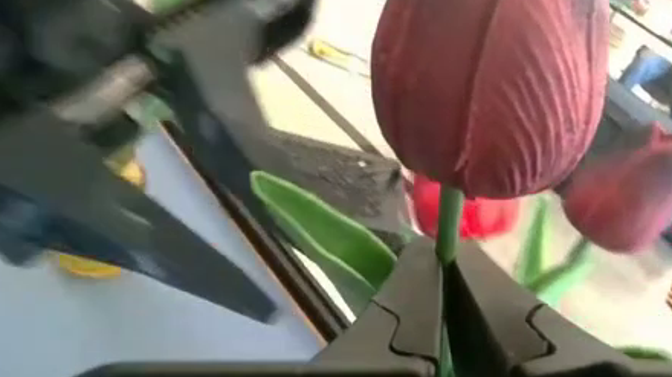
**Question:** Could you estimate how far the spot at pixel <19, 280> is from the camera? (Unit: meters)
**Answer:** 0.393 m

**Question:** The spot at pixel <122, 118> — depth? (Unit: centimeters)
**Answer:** 16.1 cm

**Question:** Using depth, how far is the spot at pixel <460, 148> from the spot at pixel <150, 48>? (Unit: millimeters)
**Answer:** 108 mm

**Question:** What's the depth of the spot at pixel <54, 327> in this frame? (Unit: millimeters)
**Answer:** 376 mm

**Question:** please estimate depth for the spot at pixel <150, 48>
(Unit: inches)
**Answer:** 6.0 in

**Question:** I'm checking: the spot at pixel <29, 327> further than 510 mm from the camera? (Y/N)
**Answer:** N

